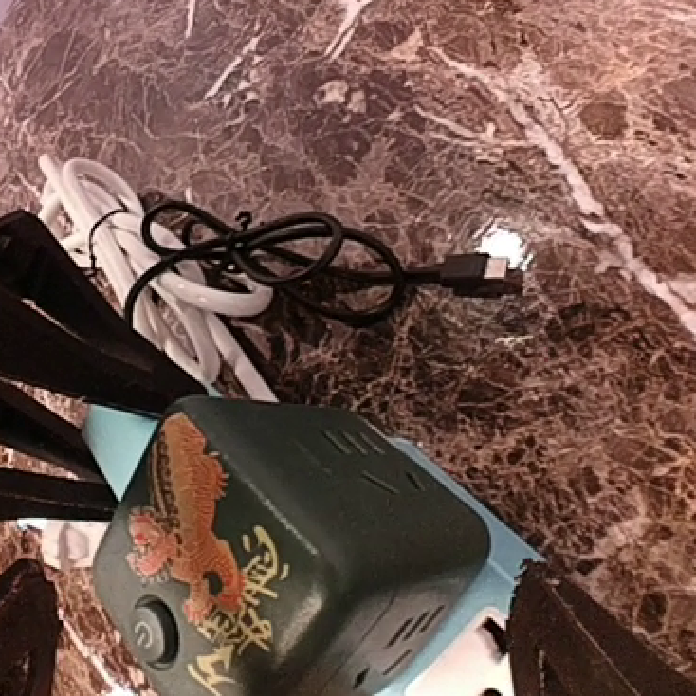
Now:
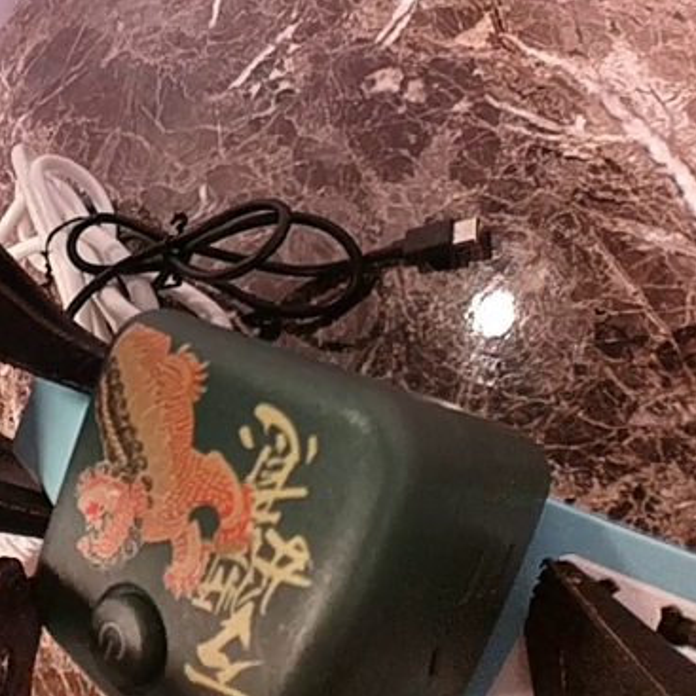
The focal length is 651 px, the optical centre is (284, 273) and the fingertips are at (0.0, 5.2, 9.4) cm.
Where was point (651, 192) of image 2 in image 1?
[545, 191]
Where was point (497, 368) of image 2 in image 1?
[422, 341]
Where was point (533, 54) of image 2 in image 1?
[455, 66]
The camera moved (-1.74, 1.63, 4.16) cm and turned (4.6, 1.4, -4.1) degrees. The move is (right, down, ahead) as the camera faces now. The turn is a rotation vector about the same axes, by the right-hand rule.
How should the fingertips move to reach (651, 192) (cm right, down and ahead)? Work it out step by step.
Match in image 1: (545, 191)
Lens distortion: too large to triangulate
Depth ≈ 14.5 cm
Right of the camera ≈ 9.2 cm
Down from the camera ≈ -2.0 cm
From the fingertips = (right, down, depth) - fingertips = (9.2, -2.0, 14.5) - (0.0, 5.2, 9.4) = (9.2, -7.2, 5.1) cm
Would the fingertips close on that exact spot? no
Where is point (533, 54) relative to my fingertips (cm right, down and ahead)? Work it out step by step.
Match in image 1: (455, 66)
Lens distortion: too large to triangulate
Depth ≈ 18.3 cm
Right of the camera ≈ 7.7 cm
Down from the camera ≈ -6.7 cm
From the fingertips = (right, down, depth) - fingertips = (7.7, -6.7, 18.3) - (0.0, 5.2, 9.4) = (7.7, -11.9, 8.9) cm
Would the fingertips close on that exact spot? no
